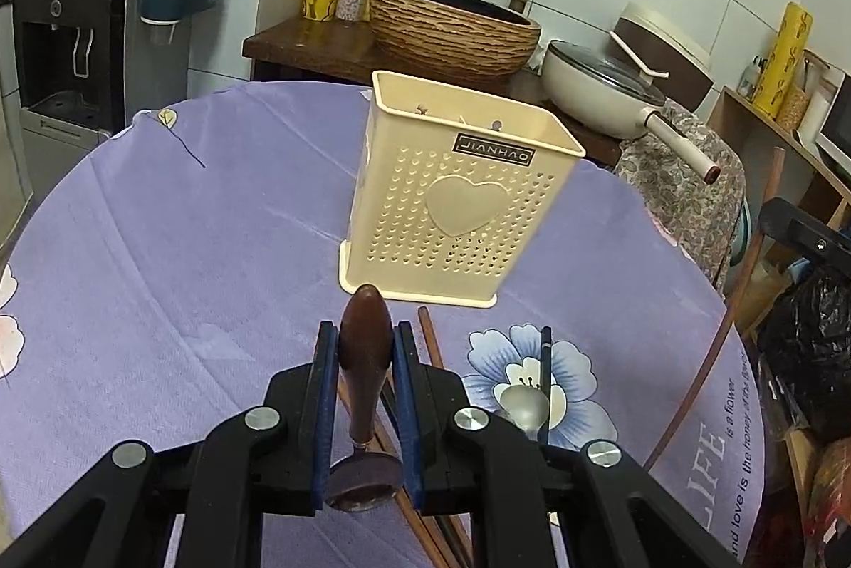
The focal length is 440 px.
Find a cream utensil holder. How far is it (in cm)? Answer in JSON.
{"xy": [459, 194], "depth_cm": 27.9}
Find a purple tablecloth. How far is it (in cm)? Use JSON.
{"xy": [165, 303], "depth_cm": 28.8}
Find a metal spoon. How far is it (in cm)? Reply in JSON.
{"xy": [523, 407], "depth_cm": 27.7}
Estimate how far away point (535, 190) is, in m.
0.278
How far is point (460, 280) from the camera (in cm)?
33.4
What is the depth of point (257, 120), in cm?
51.1
